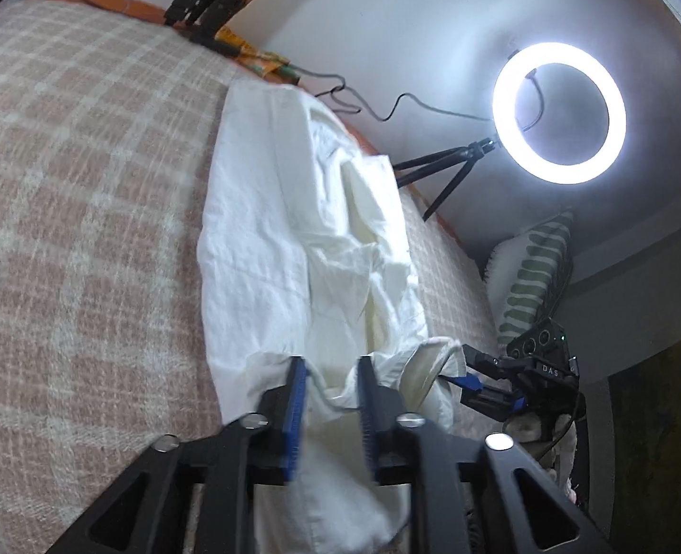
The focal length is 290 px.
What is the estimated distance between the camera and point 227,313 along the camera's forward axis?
140 mm

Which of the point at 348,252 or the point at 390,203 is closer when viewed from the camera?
the point at 348,252

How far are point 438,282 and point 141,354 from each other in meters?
0.428

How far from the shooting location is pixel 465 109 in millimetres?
423

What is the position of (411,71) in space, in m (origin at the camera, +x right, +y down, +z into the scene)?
(0.112, -0.319, 0.363)

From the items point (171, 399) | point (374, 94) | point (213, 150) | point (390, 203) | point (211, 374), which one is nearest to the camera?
point (171, 399)

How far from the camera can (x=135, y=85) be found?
149 millimetres

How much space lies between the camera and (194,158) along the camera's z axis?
17.4 cm

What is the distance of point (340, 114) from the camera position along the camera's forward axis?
1.368ft

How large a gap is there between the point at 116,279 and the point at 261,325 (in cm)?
8.2

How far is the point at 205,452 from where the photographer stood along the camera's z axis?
0.063 metres

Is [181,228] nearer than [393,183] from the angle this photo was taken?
Yes

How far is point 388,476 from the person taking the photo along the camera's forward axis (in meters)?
0.065

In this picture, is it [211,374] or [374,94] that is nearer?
[211,374]

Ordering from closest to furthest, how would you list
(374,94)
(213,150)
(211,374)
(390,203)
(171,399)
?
(171,399)
(211,374)
(213,150)
(390,203)
(374,94)

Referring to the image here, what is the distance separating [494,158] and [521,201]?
8.19 inches

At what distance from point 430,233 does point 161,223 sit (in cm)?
47.3

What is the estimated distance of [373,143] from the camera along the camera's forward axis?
18.97 inches

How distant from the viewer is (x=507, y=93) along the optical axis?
1.072 ft

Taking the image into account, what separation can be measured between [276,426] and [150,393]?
0.075 meters

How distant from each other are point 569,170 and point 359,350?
48.5cm

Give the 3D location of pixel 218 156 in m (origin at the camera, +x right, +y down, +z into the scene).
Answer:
(-0.084, -0.085, 0.180)

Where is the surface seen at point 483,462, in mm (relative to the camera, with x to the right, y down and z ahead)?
(39, 49, 60)
